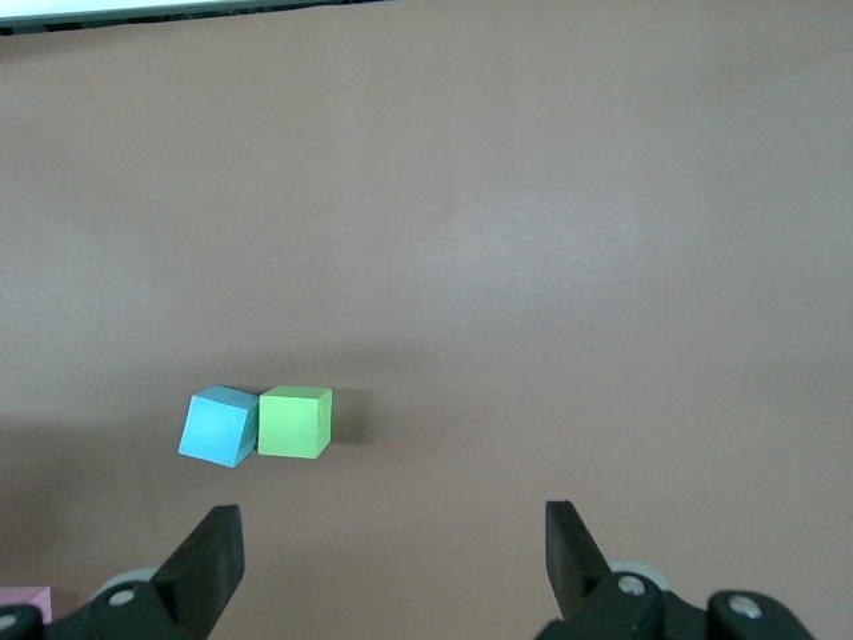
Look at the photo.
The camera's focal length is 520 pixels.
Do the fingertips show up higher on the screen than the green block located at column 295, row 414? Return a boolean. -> False.
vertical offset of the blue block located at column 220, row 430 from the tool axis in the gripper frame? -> Down by 89 mm.
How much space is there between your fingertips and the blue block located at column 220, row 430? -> 406 mm.
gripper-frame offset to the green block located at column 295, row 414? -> Left by 119 mm, down by 71 mm, forward by 342 mm.
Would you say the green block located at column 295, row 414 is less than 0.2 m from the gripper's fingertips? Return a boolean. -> False
